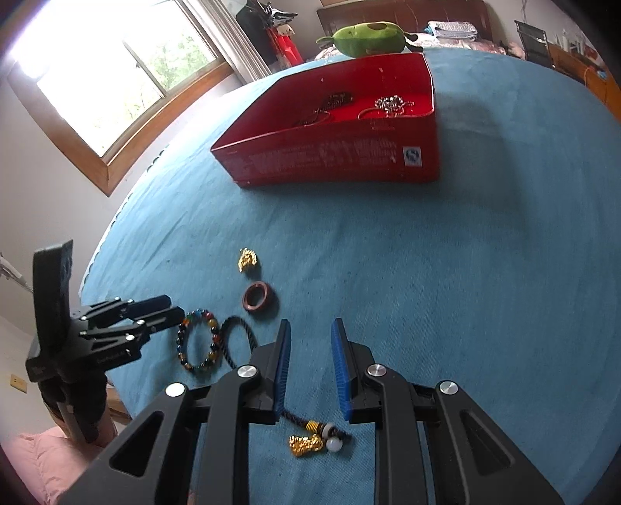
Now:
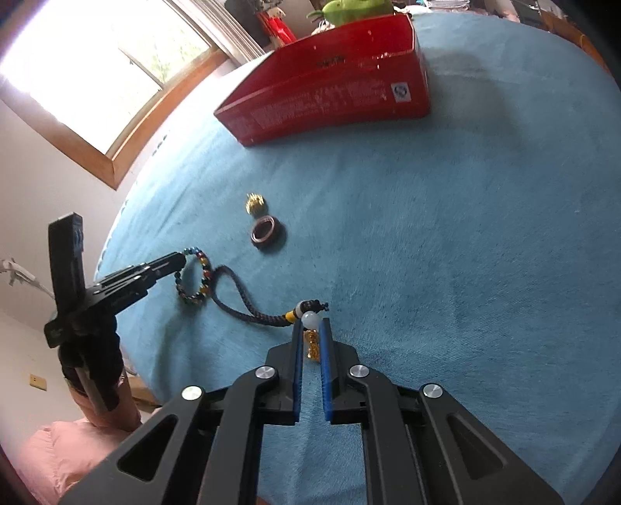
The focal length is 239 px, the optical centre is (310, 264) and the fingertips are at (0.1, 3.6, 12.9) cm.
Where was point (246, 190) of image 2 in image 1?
[239, 243]
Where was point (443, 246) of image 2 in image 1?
[434, 340]
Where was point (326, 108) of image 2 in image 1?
[330, 163]
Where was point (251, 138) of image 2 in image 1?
[247, 181]
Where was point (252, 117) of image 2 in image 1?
[250, 160]
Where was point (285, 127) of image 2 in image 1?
[284, 176]
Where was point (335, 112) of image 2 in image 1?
[339, 168]
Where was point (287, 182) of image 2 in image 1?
[282, 243]
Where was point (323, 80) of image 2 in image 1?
[329, 134]
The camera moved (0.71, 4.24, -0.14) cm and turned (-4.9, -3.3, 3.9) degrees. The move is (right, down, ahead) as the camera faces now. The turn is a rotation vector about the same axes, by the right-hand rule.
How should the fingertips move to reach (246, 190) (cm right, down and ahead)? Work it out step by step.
In image 1: (239, 243)
Lens distortion: too large to triangulate
Depth ≈ 24.7 cm
Right of the camera ≈ -7.0 cm
Down from the camera ≈ -8.1 cm
Offset = (right, down, depth) - fingertips = (-7.0, -8.1, 24.7) - (0.1, 3.6, 12.9) = (-7.1, -11.7, 11.8) cm
Would closing now pinch that exact spot? no
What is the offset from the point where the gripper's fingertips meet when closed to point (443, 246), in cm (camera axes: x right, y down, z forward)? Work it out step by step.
In image 1: (434, 340)
Lens distortion: too large to triangulate
Depth ≈ 13.1 cm
Right of the camera ≈ 8.3 cm
Down from the camera ≈ -1.2 cm
Offset = (right, down, depth) - fingertips = (8.3, -1.2, 13.1) - (0.1, 3.6, 12.9) = (8.2, -4.8, 0.2) cm
Would closing now pinch that exact spot? no
